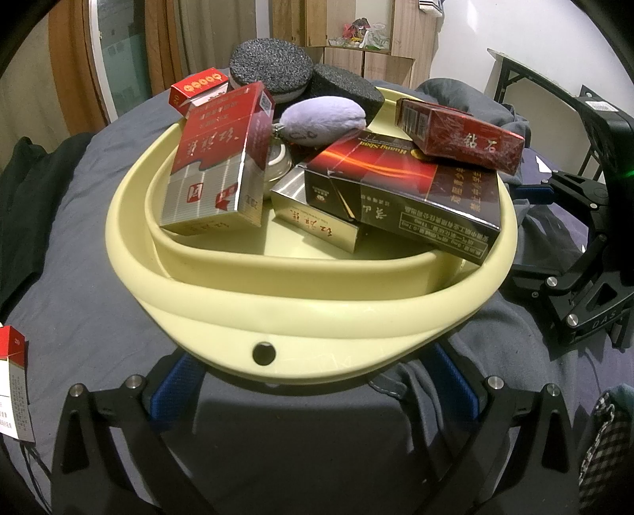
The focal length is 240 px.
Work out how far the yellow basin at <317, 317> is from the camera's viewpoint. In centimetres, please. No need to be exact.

approx. 7 centimetres

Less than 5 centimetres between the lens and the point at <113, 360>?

no

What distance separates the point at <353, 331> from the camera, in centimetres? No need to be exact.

approx. 7 centimetres

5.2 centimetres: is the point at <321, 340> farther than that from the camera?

yes

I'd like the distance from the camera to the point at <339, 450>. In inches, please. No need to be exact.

approx. 4 inches

